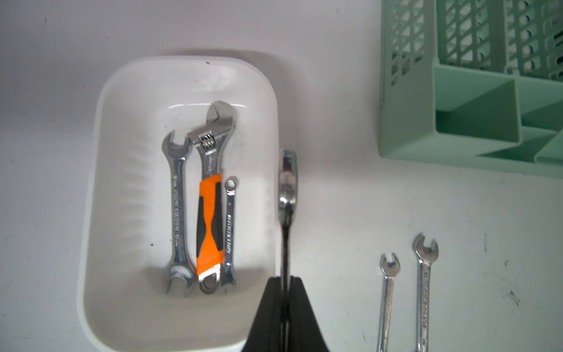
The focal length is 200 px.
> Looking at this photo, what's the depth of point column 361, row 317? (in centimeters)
Approximately 22.9 centimeters.
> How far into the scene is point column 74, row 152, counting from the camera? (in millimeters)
Estimated at 231 millimeters.
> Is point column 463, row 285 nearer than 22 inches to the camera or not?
Yes.
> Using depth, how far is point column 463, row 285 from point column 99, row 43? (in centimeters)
53.7 centimeters
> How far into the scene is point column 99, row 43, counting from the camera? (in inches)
About 9.9 inches from the camera.
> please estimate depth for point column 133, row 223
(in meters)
It's roughly 0.214 meters from the lens.
